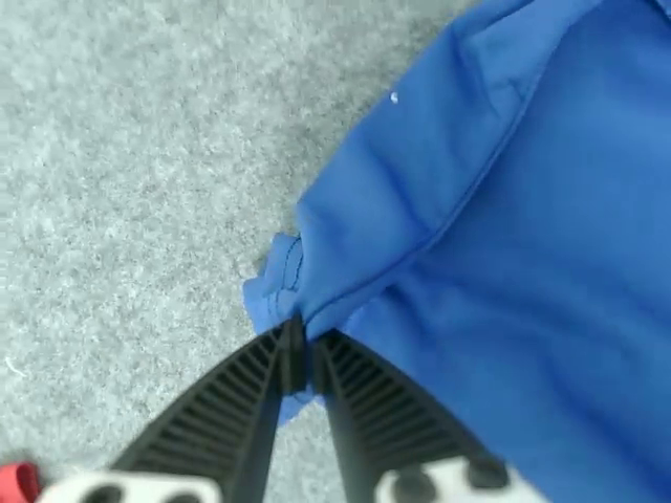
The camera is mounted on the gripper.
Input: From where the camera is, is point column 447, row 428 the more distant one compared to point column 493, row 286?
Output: No
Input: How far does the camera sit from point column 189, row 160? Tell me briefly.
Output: 7.7 inches from the camera.
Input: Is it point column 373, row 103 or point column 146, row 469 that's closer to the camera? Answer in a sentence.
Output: Pretty sure it's point column 146, row 469.
